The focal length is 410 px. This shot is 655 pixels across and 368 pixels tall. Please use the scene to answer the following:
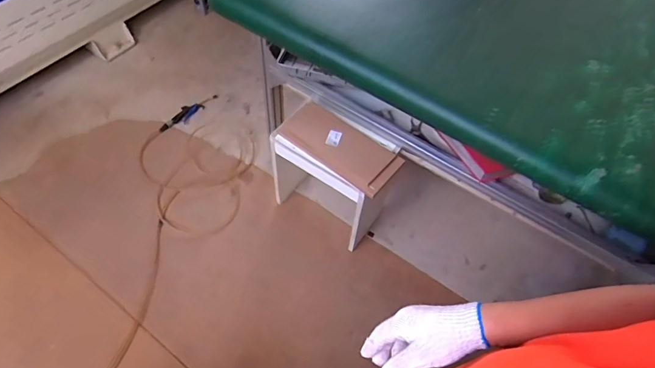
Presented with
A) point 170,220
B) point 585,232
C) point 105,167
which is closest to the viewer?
point 585,232

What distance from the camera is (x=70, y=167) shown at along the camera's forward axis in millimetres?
1802

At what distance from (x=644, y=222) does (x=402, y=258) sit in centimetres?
98.0

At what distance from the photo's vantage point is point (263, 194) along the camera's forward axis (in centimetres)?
180.0

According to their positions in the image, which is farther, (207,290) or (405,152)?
(207,290)

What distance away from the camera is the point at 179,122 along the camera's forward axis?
2.038 m

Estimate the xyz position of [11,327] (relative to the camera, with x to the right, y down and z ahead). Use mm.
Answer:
(-1143, 517, 1470)

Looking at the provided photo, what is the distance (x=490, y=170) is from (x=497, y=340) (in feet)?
2.759

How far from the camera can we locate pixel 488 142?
0.854m

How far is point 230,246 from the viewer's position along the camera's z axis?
1.679m

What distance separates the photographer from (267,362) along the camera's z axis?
1.431 metres

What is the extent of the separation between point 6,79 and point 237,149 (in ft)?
3.663

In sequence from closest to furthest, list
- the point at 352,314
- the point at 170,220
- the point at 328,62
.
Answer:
1. the point at 328,62
2. the point at 352,314
3. the point at 170,220

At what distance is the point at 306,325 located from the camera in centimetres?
149.5

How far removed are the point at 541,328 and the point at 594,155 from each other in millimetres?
492

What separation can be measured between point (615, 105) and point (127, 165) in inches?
72.42

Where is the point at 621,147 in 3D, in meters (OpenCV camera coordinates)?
(0.587, -0.073, 0.819)

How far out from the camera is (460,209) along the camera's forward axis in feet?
5.417

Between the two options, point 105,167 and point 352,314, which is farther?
point 105,167

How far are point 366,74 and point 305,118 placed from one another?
0.506 meters

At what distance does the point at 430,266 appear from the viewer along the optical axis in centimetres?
164.4

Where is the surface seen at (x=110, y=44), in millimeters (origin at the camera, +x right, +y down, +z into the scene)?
(-1211, -776, 2266)
